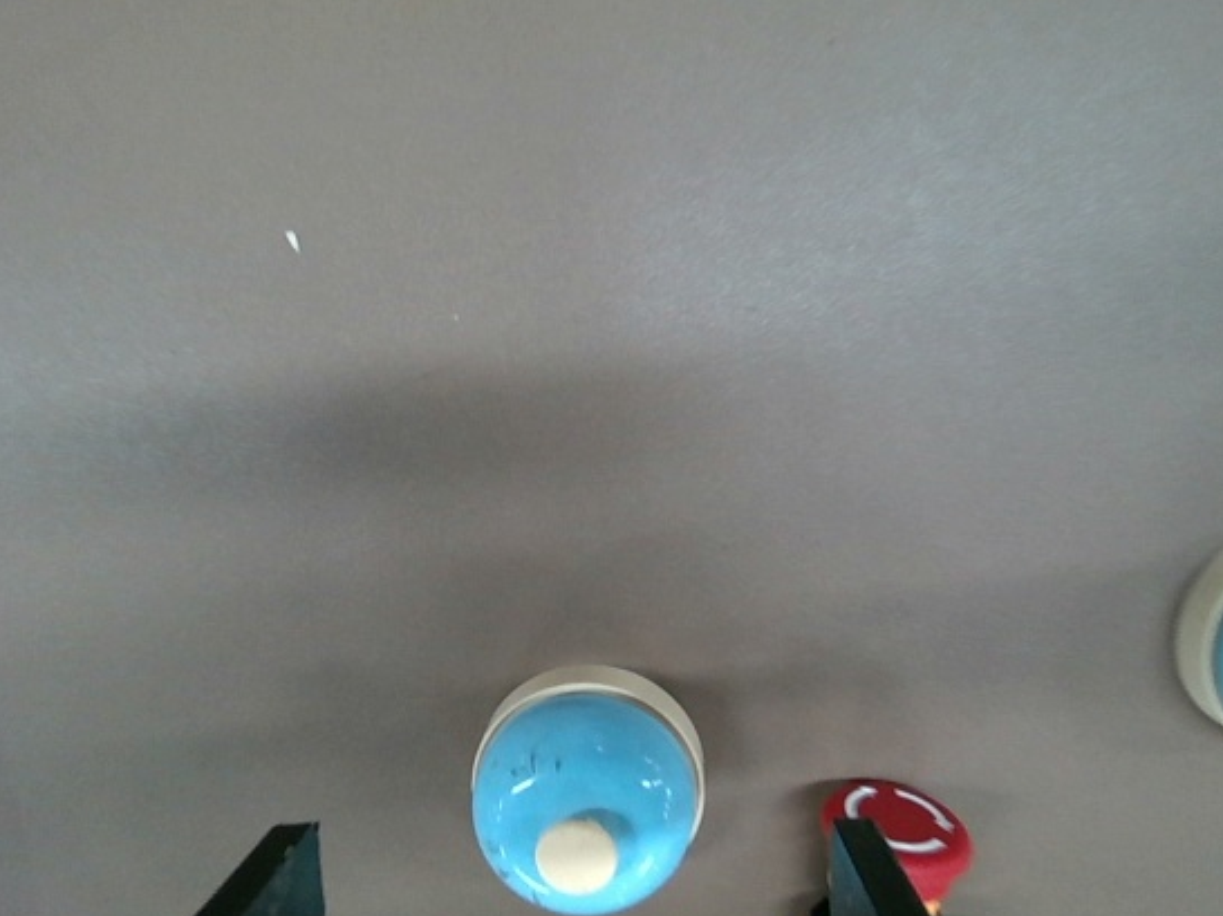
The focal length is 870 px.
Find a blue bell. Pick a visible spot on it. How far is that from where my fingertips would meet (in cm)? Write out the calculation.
Where the fingertips would meet: at (575, 836), depth: about 16.4 cm
Blue bell: at (585, 789), depth: about 20.9 cm
Forward = object depth - fingertip depth = 20.9 - 16.4 = 4.5 cm
Right of the fingertips: about 0.0 cm
Down from the fingertips: about 0.5 cm
Total distance = sqrt(forward^2 + right^2 + down^2) = sqrt(4.5^2 + 0.0^2 + 0.5^2) = 4.5 cm
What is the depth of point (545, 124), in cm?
21.3
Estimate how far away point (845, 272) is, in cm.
21.7
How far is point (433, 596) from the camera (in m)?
0.24
